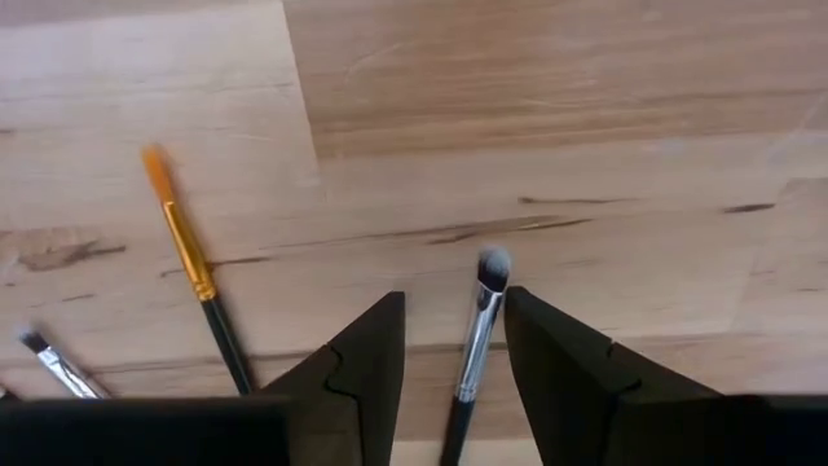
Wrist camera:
<question>How far the fingers are from the thin brush near [496, 260]?</question>
<answer>1.7cm</answer>
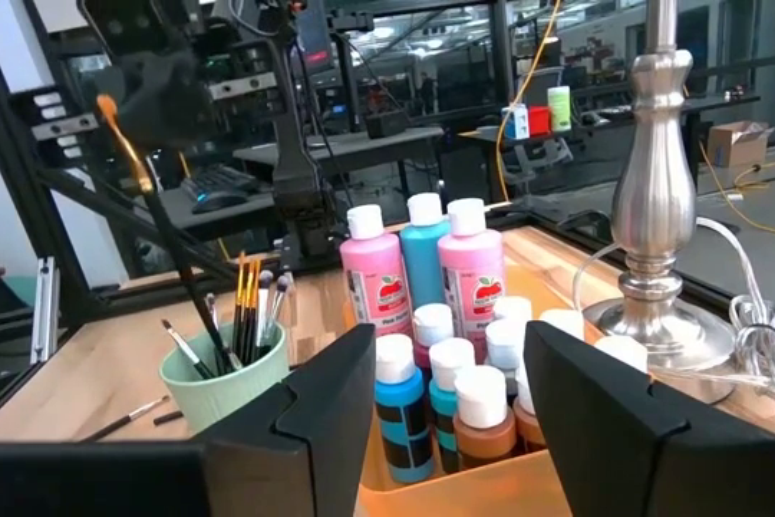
<question>How far the fingers are from the cup?</question>
<answer>22.5cm</answer>
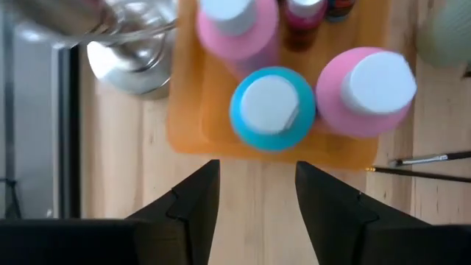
<question>How far the fingers are from the orange tray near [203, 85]?</question>
<answer>20.2cm</answer>
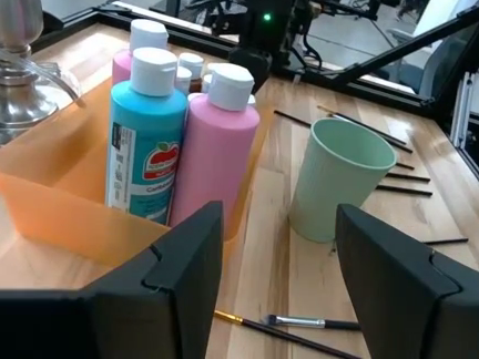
<question>How far the fingers are from the small blue bottle near [149, 104]?</question>
<answer>14.3cm</answer>
